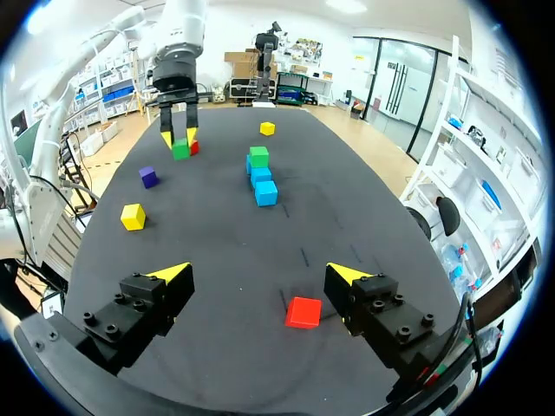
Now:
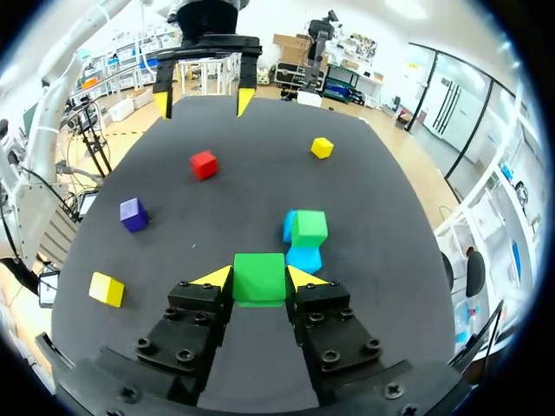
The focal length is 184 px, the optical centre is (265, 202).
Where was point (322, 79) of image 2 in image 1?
[273, 87]
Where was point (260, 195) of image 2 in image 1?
[229, 157]
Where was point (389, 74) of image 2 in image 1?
[338, 71]
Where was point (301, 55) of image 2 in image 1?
[251, 68]
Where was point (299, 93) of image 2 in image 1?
[254, 104]
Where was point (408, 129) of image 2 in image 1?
[363, 118]
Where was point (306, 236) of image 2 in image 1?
[256, 156]
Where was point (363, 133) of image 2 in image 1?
[303, 118]
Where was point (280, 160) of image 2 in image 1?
[239, 140]
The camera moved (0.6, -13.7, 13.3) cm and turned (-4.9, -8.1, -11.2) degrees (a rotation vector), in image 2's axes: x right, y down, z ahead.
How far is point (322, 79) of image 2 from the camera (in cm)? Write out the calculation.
Same point in image 1: (273, 87)
Lens distortion: too large to triangulate
Estimated depth ≈ 288.3 cm
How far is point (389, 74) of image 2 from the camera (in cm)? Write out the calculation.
Same point in image 1: (338, 71)
Lens distortion: too large to triangulate
Estimated depth ≈ 284.6 cm
